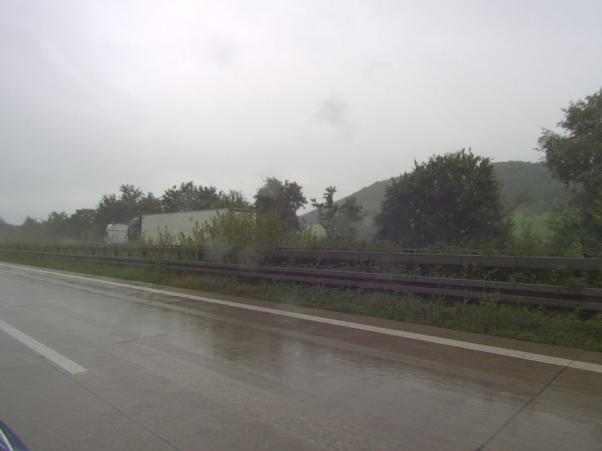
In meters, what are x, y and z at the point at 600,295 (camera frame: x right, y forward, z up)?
(4.16, 5.44, -0.94)

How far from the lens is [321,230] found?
382 inches

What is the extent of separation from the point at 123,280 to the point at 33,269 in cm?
1193

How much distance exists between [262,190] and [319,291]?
128ft

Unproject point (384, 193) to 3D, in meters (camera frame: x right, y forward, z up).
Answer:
(7.74, 37.24, 2.85)

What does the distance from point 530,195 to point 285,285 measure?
3199cm

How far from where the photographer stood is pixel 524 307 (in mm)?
6088

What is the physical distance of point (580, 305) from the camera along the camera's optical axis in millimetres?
5499

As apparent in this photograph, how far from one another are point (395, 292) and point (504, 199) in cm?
3175

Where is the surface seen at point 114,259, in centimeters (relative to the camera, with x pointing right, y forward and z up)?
(-789, 1799, -143)

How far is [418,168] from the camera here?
33553mm

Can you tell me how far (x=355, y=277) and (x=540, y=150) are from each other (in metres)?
27.7

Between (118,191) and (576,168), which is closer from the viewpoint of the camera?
(576,168)

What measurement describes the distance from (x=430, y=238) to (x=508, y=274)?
95.6 ft

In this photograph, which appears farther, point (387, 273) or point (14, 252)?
point (14, 252)

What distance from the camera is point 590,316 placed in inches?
219

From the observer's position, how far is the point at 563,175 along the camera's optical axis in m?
28.8

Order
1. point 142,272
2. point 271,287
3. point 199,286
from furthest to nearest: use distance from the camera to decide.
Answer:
point 142,272 → point 199,286 → point 271,287

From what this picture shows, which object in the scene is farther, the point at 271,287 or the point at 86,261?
the point at 86,261

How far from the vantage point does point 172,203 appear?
2277 inches

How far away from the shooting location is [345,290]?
28.6 ft

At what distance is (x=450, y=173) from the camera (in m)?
30.8

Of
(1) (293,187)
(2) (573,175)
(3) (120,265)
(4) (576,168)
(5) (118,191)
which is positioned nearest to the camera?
(3) (120,265)
